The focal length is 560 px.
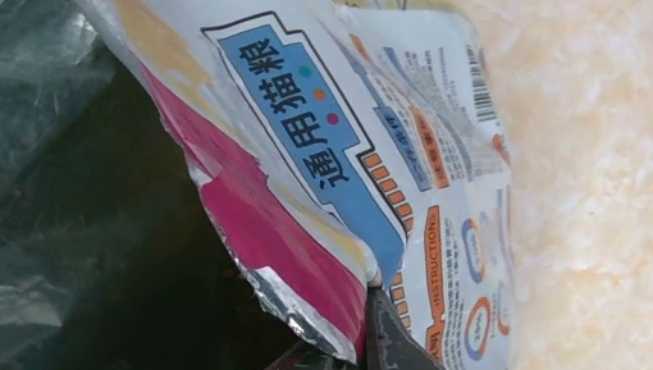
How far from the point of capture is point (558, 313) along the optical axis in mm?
448

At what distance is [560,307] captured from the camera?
0.448 meters

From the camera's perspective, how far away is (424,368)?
0.287ft

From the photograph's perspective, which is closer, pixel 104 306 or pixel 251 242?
pixel 251 242

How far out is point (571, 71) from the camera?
1.452 feet

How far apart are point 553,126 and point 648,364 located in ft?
0.752

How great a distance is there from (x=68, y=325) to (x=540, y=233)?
356mm

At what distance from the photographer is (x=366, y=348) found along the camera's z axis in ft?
0.323

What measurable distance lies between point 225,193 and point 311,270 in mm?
22

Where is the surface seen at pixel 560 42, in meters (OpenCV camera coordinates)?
(0.190, -0.115, 0.441)

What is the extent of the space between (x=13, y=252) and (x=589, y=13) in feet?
1.427

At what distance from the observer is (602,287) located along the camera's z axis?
450mm

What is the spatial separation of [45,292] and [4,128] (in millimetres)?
65

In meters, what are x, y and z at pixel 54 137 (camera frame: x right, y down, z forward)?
(-0.103, -0.018, 0.221)

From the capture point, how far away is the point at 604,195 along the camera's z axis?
44.8cm

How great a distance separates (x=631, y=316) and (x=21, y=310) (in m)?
0.454

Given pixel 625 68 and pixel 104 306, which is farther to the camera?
pixel 625 68

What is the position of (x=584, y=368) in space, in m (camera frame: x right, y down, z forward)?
(0.223, 0.158, 0.451)

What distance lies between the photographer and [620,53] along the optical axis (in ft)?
1.462

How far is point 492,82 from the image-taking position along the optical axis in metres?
0.437

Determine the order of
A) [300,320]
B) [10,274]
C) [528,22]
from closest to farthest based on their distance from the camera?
[300,320]
[10,274]
[528,22]

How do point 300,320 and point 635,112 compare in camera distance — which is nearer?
point 300,320

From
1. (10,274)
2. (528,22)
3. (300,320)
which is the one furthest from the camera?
(528,22)
